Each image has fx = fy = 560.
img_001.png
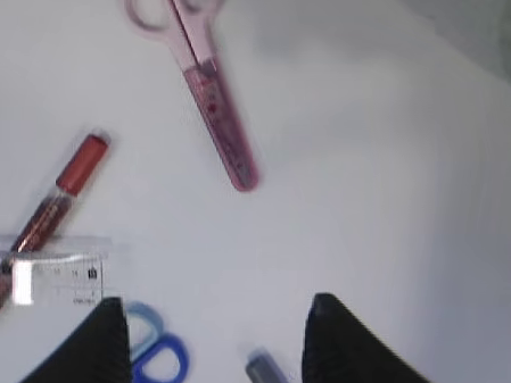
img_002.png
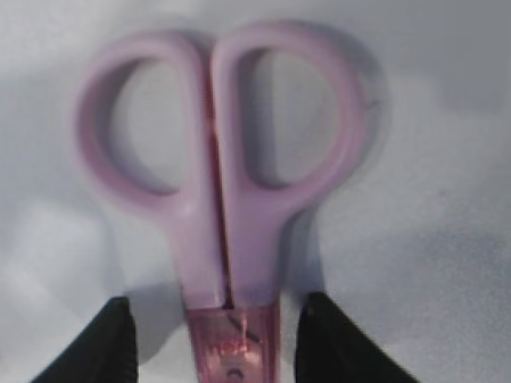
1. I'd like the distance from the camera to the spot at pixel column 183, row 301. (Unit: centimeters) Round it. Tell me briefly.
I'd estimate 11 centimeters.
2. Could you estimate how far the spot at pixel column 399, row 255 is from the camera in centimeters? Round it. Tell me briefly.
Approximately 11 centimeters.
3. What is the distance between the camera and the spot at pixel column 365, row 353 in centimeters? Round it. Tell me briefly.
9 centimeters from the camera.
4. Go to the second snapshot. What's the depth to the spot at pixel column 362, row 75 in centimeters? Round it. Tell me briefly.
Looks like 10 centimeters.
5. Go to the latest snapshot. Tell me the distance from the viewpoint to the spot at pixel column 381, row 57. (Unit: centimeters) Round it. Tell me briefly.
10 centimeters, roughly.
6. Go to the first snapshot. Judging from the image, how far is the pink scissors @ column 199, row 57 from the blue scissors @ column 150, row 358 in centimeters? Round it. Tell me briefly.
Estimated: 17 centimeters.
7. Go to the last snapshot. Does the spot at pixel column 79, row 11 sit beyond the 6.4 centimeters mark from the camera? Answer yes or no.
Yes.
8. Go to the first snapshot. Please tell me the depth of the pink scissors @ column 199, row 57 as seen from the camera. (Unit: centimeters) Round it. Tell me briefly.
Roughly 28 centimeters.
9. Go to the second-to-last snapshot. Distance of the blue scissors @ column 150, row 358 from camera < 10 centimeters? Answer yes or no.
No.
